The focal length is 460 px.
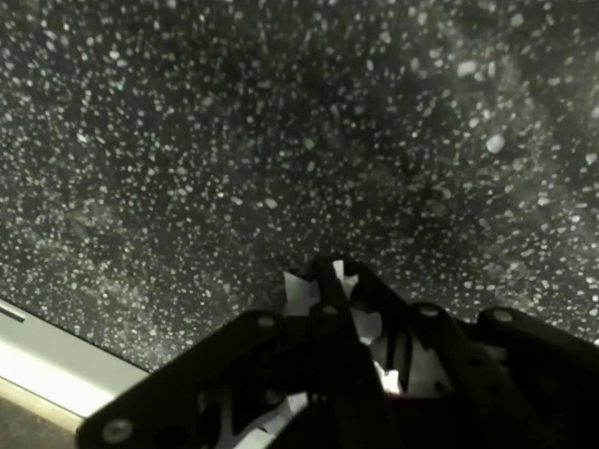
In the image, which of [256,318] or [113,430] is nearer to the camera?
[113,430]

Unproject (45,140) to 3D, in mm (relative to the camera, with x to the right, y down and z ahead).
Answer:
(-92, -30, 159)

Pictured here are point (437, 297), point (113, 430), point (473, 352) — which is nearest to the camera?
point (113, 430)

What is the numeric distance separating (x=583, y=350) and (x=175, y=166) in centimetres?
12.9

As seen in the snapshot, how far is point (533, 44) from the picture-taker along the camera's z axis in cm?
12.1

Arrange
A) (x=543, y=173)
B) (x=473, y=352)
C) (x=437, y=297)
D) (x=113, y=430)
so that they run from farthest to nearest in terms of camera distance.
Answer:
(x=437, y=297) → (x=543, y=173) → (x=473, y=352) → (x=113, y=430)

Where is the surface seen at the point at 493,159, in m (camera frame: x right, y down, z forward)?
(0.057, -0.019, 0.140)

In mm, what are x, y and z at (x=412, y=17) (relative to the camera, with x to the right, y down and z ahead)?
(29, -53, 121)

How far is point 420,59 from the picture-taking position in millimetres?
127

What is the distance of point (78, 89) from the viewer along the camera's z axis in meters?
0.145

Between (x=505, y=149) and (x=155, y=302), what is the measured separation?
14.9 centimetres

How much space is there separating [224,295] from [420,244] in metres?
0.081

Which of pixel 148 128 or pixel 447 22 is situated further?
pixel 148 128

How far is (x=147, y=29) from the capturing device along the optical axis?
131mm

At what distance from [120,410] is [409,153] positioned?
10.5 cm

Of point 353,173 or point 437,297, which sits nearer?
point 353,173

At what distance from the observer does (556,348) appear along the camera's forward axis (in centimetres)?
11.4

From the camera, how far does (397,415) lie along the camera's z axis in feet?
0.299

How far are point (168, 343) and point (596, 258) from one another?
6.87 inches

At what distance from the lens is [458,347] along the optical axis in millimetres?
106

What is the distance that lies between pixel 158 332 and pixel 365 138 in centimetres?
13.5

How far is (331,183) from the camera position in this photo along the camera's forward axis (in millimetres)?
152

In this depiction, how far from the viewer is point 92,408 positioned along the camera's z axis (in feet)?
0.721
